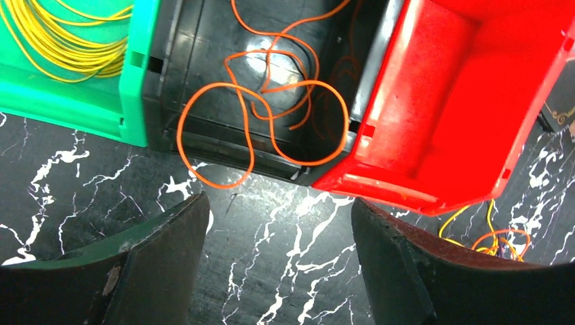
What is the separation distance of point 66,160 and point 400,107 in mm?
276

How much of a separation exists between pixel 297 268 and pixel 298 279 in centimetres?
1.3

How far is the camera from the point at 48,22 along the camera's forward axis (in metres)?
0.19

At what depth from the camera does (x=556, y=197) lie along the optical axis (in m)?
0.32

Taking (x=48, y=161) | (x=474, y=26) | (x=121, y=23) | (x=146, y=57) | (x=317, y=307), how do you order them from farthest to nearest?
(x=317, y=307)
(x=474, y=26)
(x=48, y=161)
(x=121, y=23)
(x=146, y=57)

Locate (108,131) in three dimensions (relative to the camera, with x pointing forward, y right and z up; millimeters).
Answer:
(189, -112, 22)

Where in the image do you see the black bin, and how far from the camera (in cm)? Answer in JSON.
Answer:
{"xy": [196, 61], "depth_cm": 21.6}

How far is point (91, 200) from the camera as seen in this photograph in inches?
9.19

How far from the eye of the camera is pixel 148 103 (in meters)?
0.15

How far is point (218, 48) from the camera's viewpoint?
217 millimetres

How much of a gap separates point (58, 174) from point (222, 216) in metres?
0.13

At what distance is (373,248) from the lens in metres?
0.11

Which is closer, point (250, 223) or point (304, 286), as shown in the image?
point (250, 223)

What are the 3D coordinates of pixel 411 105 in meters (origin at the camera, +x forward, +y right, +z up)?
(0.258, 0.114, 0.053)

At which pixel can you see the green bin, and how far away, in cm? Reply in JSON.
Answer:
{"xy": [68, 101], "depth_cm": 17.3}

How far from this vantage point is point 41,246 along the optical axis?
9.29 inches

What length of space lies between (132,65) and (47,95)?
70mm

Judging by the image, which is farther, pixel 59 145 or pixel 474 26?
pixel 474 26

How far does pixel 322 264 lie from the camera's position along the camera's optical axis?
0.29m
